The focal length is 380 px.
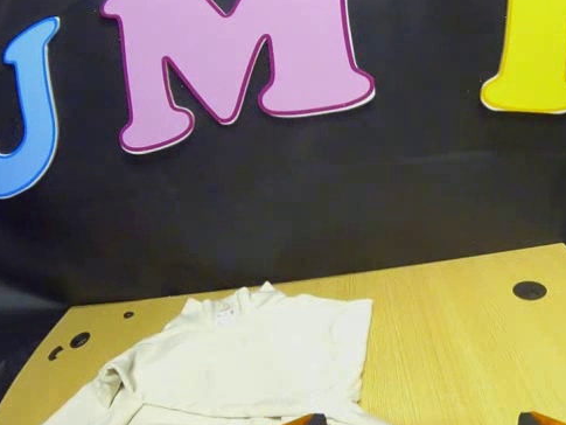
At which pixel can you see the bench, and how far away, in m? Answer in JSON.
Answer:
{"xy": [543, 366], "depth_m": 0.334}

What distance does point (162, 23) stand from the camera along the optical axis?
0.470 metres

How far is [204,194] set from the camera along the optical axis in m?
0.618

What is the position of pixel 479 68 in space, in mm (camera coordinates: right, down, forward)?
(268, -256, 467)

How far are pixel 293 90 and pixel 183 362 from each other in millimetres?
478

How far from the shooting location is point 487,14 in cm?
42.4

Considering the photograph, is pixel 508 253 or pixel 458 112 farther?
pixel 508 253

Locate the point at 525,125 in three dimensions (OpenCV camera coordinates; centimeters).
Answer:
(37.6, -17.6, 50.1)

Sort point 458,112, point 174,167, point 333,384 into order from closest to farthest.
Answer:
point 333,384 → point 458,112 → point 174,167

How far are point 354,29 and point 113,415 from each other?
2.284ft

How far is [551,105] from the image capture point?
0.473 metres

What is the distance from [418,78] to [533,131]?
0.733 feet

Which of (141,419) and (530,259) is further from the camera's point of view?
(530,259)

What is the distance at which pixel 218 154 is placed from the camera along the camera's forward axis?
0.579 metres

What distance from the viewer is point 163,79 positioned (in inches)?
20.20

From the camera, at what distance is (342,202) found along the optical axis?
1.988ft

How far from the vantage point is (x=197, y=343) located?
22.41 inches

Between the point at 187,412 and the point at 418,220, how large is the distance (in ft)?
1.645
